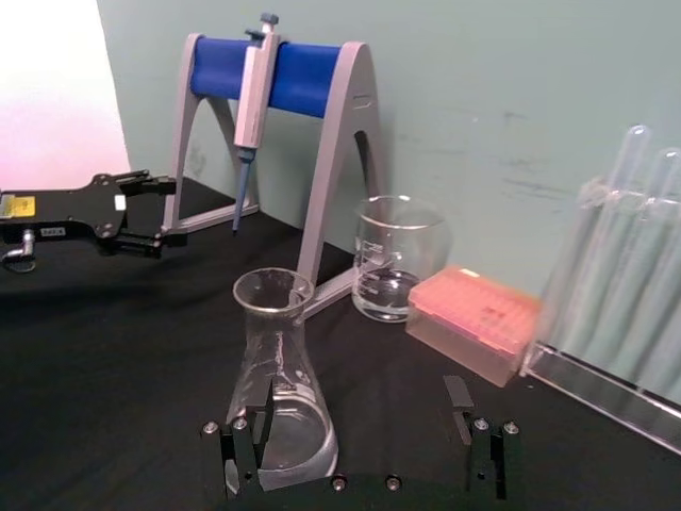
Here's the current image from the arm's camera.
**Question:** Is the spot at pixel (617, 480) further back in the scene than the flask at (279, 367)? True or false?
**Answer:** True.

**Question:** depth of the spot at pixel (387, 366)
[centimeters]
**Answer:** The spot at pixel (387, 366) sits about 39.8 cm away.

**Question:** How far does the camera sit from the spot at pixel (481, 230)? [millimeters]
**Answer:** Looks like 453 mm.

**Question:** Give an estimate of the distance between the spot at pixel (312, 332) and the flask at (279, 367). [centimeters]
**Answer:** About 19.0 cm, straight-line.

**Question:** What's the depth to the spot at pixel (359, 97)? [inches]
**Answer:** Roughly 15.8 in from the viewpoint.

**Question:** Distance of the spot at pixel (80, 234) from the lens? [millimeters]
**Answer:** The depth is 376 mm.

